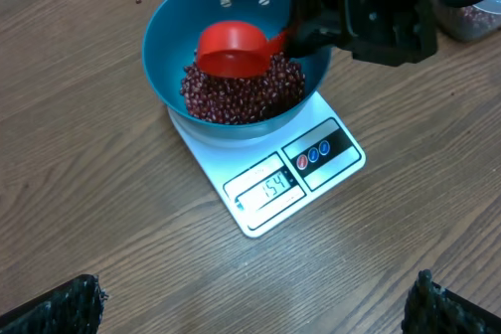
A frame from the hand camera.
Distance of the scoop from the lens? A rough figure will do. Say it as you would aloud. twenty-five centimetres
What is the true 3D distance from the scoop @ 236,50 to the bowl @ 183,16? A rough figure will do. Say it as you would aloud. ten centimetres
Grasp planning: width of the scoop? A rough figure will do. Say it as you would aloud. six centimetres
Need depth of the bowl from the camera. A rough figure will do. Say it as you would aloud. thirty-one centimetres
